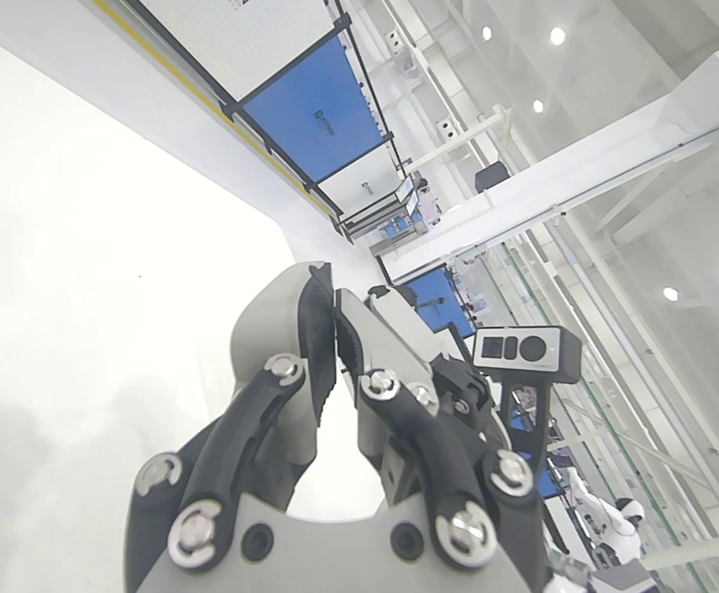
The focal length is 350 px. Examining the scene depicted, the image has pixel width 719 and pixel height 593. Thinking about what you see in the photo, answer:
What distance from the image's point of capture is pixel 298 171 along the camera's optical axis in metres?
2.290

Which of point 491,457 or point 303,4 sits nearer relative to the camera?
point 491,457

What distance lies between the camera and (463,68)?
13.641ft

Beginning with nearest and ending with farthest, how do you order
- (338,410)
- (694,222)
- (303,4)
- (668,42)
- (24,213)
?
(24,213)
(338,410)
(303,4)
(668,42)
(694,222)

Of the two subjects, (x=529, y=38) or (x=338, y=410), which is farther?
(x=529, y=38)

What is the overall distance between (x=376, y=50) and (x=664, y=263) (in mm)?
3647

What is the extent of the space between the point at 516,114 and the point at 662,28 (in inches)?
55.79

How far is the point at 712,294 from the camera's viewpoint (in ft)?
10.482

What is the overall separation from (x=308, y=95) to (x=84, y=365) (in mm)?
1973

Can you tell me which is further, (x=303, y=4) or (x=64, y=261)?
(x=303, y=4)

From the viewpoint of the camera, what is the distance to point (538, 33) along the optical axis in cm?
335.1

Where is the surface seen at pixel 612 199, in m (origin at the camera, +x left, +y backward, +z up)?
(-2.365, -3.526, 0.948)

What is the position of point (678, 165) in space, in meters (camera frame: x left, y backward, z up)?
(-2.476, -2.952, 1.055)

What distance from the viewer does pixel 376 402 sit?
0.087 meters

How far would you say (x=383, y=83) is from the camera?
405.3 centimetres

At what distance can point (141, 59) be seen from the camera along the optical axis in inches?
49.24

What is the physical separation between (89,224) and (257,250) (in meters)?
0.304

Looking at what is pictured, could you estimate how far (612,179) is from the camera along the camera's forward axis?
2554 millimetres

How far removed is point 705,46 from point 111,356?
12.338 ft

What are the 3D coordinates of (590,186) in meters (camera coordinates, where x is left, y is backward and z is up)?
(-1.604, -2.600, 0.798)

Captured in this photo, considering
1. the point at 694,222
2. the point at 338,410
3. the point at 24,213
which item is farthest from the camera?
the point at 694,222

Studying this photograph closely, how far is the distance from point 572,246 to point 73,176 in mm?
4549

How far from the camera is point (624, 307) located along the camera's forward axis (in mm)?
3912
